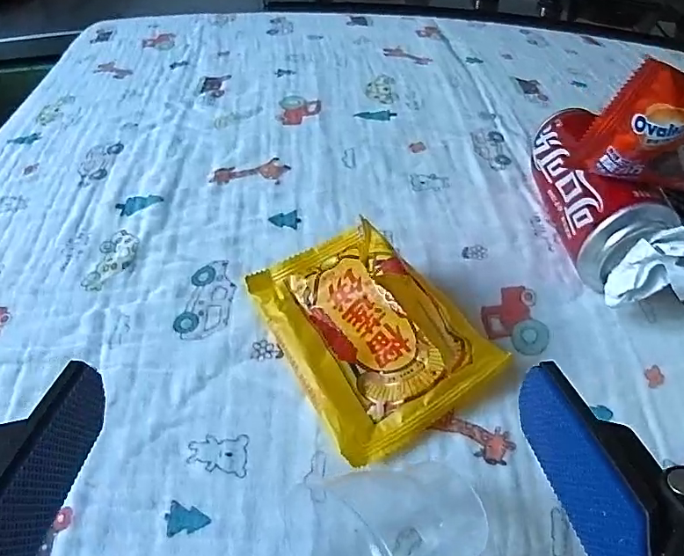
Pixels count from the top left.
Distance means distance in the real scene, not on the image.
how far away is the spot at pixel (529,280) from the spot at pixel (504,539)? About 0.146 m apart.
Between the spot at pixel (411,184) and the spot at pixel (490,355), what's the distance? I'd say 0.148 m.
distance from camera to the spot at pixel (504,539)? That's 0.192 m.
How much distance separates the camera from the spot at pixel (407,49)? Roughly 0.495 m from the viewpoint.
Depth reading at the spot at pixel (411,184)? That's 0.345 m.
